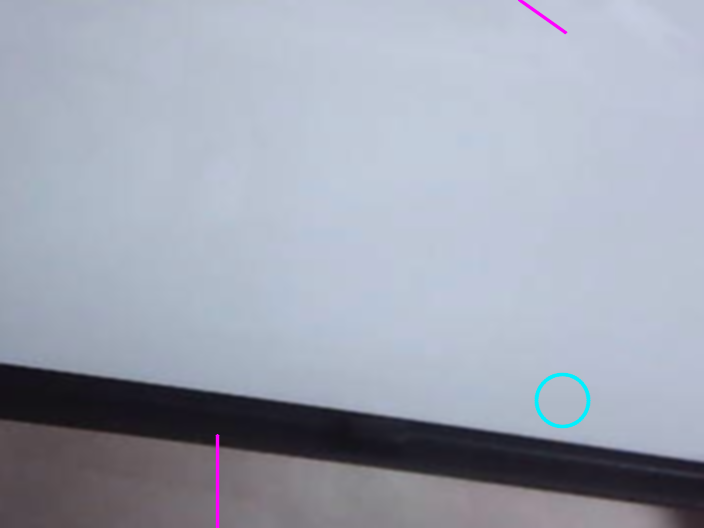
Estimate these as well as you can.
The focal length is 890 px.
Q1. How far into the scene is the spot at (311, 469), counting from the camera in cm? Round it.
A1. 46 cm

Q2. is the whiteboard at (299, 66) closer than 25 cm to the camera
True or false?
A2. false

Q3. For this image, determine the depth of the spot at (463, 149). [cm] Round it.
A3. 42 cm

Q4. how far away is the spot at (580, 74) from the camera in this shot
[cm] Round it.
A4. 41 cm

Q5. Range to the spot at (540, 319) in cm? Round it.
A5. 48 cm

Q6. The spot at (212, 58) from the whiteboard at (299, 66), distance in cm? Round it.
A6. 4 cm

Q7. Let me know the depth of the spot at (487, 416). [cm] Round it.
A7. 51 cm

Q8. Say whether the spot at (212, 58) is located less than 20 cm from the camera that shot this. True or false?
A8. false

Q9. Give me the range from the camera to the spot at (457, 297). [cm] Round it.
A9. 47 cm

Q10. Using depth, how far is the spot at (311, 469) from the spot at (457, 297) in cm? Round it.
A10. 12 cm

